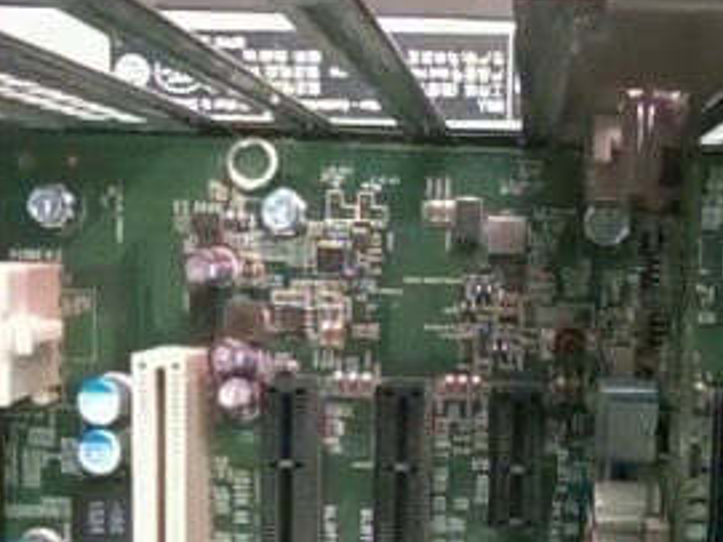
- How far from point [73, 172] is point [244, 300], in mm?
= 38
- Identify whichever of point [161, 321] and point [585, 6] lies farther from the camera.
= point [161, 321]
- Range to point [73, 172], in mm?
= 201
- Checking: how far is point [244, 300] from my camera right now, in mm?
= 197
- At what distance from the camera does point [529, 214] appear, in mm?
= 189
- Let me know the depth of point [222, 367]. Answer in mm.
= 191
